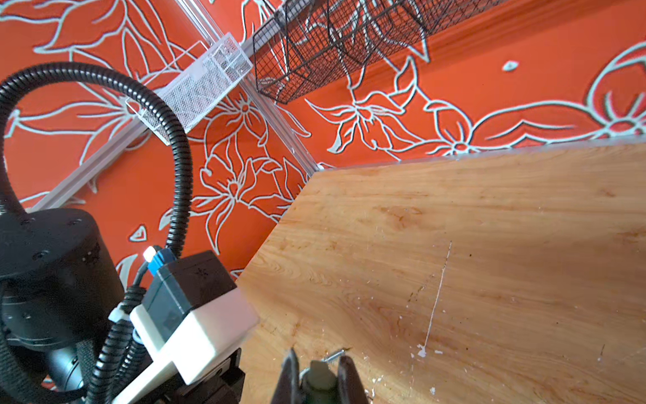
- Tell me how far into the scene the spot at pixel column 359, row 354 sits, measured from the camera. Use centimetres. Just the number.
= 41.9
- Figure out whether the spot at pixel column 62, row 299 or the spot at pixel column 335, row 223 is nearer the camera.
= spot at pixel column 62, row 299
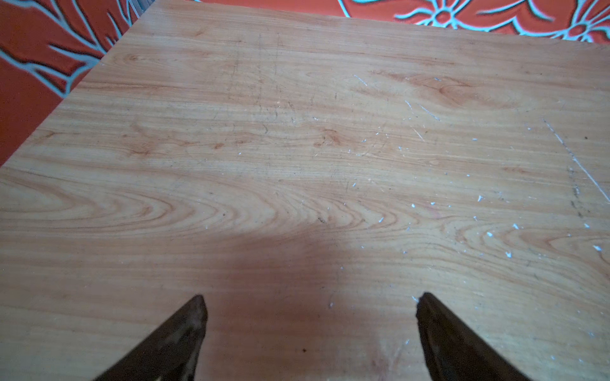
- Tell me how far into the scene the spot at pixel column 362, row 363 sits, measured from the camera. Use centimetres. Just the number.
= 13.4
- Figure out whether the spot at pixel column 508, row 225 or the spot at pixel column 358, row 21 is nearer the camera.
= spot at pixel column 508, row 225
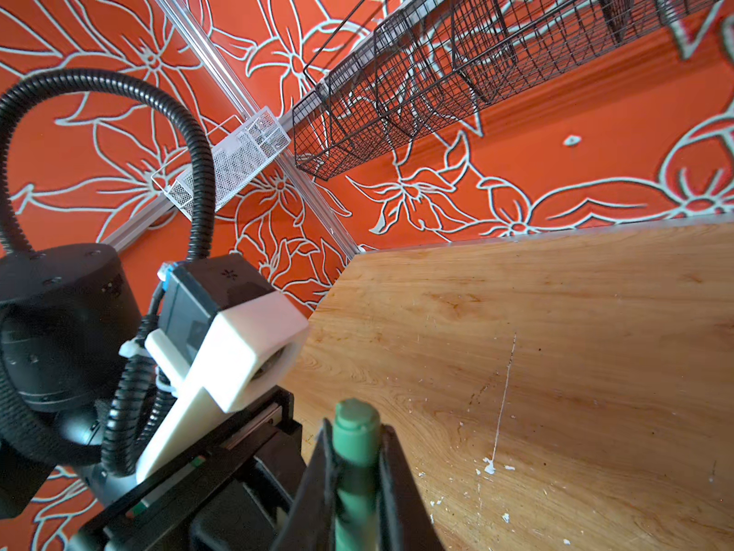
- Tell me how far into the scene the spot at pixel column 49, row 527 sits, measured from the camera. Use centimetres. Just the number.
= 54.3
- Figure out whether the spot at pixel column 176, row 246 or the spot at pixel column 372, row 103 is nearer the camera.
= spot at pixel column 372, row 103
